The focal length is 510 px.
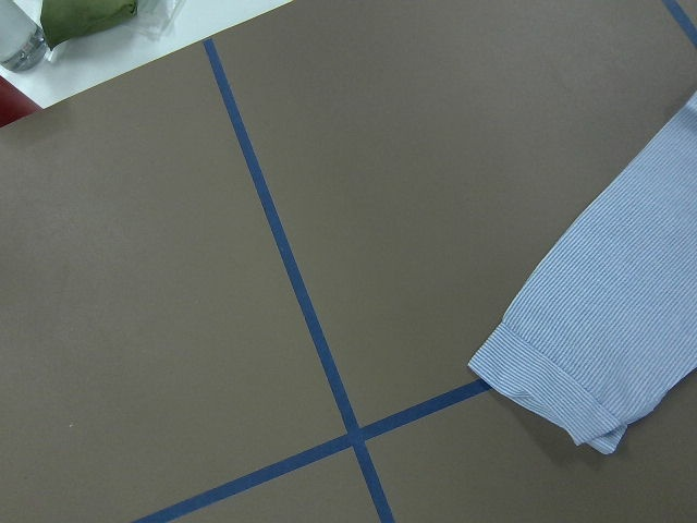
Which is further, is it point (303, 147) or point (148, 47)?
point (148, 47)

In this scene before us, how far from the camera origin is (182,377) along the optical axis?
41.9 cm

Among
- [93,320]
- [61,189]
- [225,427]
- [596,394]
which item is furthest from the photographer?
[61,189]

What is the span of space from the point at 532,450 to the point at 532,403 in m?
0.034

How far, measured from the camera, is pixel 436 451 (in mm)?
382

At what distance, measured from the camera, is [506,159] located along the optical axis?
431 mm

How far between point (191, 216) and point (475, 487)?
32.3 centimetres

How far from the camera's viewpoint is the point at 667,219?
1.309ft

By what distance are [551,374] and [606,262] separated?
10.1cm

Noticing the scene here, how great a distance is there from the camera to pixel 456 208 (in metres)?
0.426

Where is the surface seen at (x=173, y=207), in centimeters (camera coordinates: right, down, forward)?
(-15.9, -5.2, 45.8)

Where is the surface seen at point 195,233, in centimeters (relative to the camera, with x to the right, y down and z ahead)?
(-13.6, -2.7, 44.9)

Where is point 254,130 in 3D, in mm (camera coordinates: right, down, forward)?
(-87, -124, 468)

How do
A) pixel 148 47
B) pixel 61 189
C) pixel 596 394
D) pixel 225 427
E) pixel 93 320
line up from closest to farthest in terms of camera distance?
pixel 596 394 < pixel 225 427 < pixel 93 320 < pixel 61 189 < pixel 148 47

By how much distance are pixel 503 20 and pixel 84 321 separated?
1.520 feet

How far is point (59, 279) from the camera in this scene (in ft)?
1.492

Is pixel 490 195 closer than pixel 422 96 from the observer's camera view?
Yes

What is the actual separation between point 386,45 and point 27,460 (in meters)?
0.478

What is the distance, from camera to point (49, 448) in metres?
0.418

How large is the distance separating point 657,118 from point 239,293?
1.256 ft

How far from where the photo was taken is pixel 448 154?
439mm

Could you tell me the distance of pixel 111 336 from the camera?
435mm

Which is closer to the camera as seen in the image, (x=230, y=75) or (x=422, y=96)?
(x=422, y=96)
